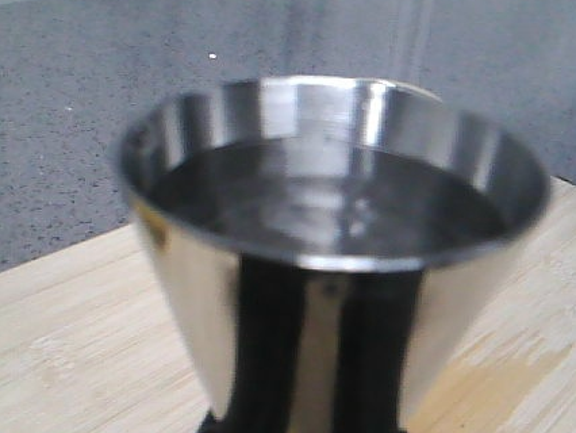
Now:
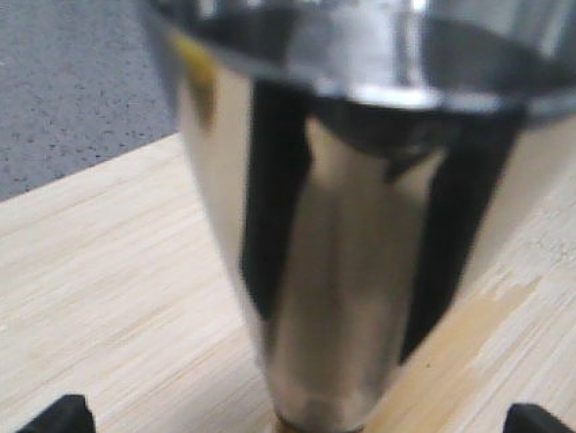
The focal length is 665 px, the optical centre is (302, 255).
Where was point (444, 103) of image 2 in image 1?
moved
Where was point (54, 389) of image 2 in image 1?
[115, 426]
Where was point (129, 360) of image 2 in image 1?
[182, 403]
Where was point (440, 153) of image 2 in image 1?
moved
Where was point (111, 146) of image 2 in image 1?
hidden
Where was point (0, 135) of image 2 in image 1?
[67, 179]
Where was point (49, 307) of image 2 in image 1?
[112, 348]
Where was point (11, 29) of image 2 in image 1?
[79, 76]
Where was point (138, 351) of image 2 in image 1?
[191, 394]
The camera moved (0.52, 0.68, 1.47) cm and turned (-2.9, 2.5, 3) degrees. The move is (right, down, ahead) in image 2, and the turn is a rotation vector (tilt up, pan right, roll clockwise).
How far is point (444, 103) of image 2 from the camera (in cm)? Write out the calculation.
Same point in image 1: it moved, so can't triangulate
Estimated depth ≈ 5.6 cm
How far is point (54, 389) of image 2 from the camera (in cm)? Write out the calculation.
Same point in image 1: (115, 426)
Lens distortion: small
Without the rotation = (115, 426) rotated by (2.9, -2.5, -3) degrees = (94, 403)
Shift in x = 94 - 54 = 40 px
Pixels from centre = 94 - 302 = -208 px
Depth = (focal length * move right - pixels from centre * move ahead) / shift = (665 * 0.52 - (-208) * 1.47) / 40 = (345.8 - (-305.76)) / 40 = 651.56 / 40 = 16.3 cm
